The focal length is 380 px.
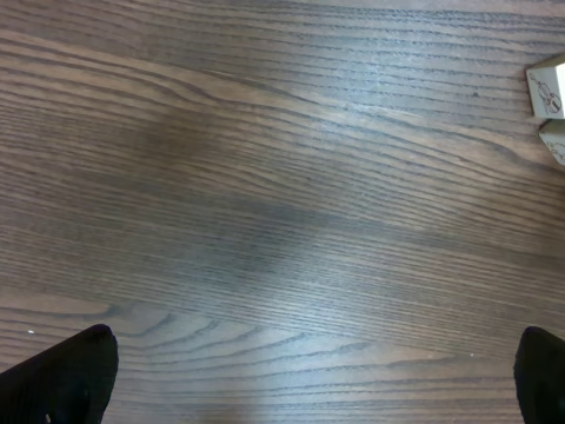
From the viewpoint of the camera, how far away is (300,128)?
0.770 ft

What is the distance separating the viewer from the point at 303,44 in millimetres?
221

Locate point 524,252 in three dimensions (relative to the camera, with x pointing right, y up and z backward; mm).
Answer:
(171, -29, -257)

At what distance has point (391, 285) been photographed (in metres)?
0.264

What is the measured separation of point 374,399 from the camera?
293 millimetres

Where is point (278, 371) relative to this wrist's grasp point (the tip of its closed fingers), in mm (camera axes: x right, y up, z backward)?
(-9, -85, -191)

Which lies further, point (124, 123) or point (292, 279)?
point (292, 279)

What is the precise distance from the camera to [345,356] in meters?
0.281

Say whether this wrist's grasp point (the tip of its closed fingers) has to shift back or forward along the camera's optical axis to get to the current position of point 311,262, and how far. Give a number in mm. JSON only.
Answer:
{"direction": "forward", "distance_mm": 165}

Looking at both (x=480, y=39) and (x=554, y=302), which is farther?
(x=554, y=302)

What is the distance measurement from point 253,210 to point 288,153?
43 mm

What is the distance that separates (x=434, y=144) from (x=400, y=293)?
0.349 feet

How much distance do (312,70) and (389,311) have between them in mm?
173

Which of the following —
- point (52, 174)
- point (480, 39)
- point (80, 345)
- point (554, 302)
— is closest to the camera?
point (80, 345)

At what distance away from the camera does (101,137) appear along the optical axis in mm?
237

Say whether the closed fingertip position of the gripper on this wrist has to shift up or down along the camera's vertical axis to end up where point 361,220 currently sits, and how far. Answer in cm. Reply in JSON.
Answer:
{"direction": "up", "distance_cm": 2.8}

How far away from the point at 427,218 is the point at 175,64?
0.603 feet

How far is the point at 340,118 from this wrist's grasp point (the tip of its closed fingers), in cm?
16.8

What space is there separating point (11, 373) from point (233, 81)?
190 millimetres

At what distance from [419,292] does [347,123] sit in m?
0.130

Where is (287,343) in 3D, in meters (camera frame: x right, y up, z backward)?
(0.004, -0.096, -0.278)

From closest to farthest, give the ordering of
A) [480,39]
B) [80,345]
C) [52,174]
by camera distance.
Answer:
[80,345], [480,39], [52,174]

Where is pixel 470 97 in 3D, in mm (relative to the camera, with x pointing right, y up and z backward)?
(116, 71, -228)

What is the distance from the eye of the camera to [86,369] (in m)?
0.081

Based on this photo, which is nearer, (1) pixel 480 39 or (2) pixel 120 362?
(2) pixel 120 362

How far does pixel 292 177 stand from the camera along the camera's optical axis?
24.3 cm

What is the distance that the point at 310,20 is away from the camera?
0.217 metres
